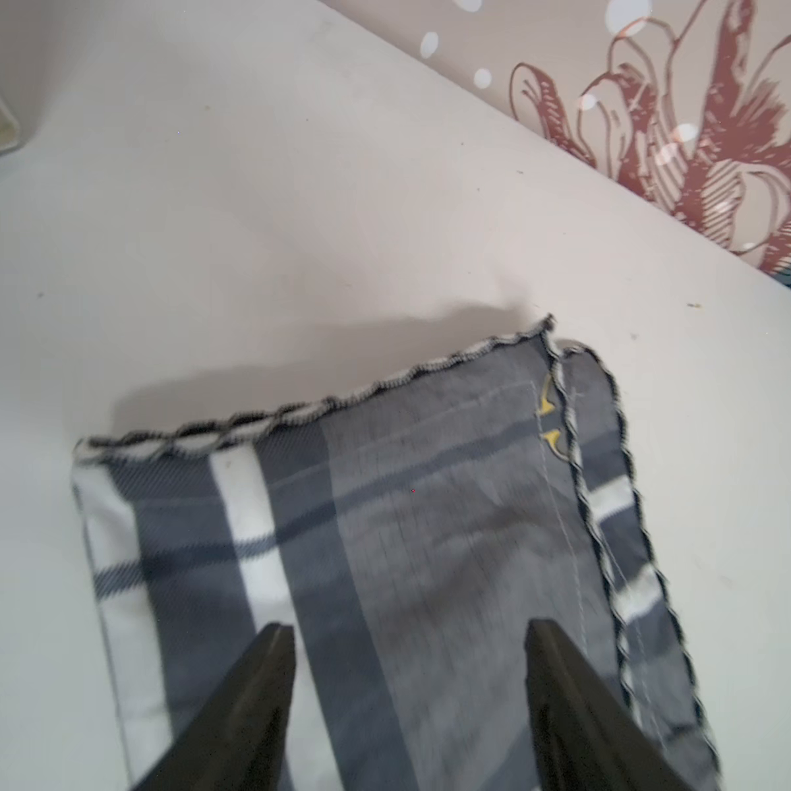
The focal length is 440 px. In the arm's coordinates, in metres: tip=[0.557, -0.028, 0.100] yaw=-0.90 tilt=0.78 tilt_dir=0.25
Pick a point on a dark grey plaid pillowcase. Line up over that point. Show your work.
Dark grey plaid pillowcase: at (387, 520)
Spot straight below the gripper: (336, 577)
Offset right in the image ~ 0.020 m
Offset up in the image ~ 0.020 m
Image right, in the arm's axes = (cos(yaw), sin(yaw)) = (cos(-0.90), sin(-0.90)) = (0.622, -0.783)
Image up, in the arm's axes = (-sin(yaw), cos(yaw)) = (0.783, 0.622)
Move = offset right * image right + offset up * image up = 0.020 * (0.622, -0.783) + 0.020 * (0.783, 0.622) = (0.028, -0.003) m
New position = tip + move = (0.557, -0.028) + (0.028, -0.003) = (0.585, -0.031) m
Length of the move = sqrt(0.028**2 + (-0.003)**2) = 0.028 m
Lined up before moving (within 0.02 m)? 0.028 >= 0.02, so no
